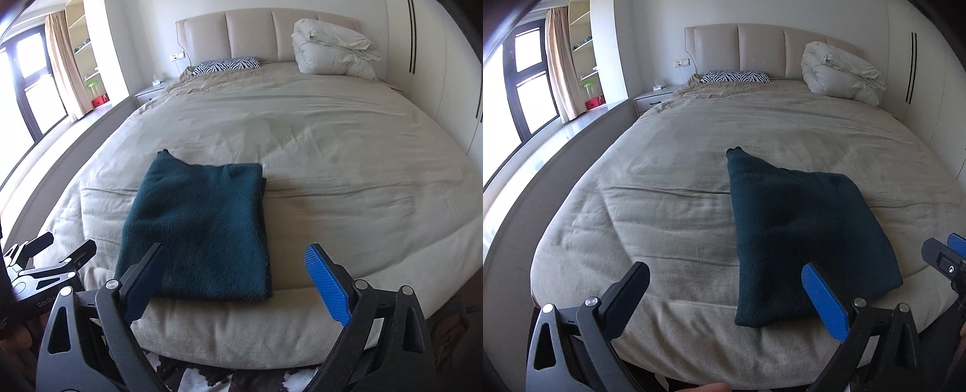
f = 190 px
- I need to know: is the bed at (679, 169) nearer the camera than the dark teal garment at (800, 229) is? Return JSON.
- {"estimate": false}
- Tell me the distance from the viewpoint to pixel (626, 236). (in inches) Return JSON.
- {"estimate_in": 10.4}
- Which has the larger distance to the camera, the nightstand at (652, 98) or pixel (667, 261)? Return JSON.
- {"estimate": "nightstand at (652, 98)"}
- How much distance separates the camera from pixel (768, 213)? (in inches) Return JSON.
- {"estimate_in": 9.4}
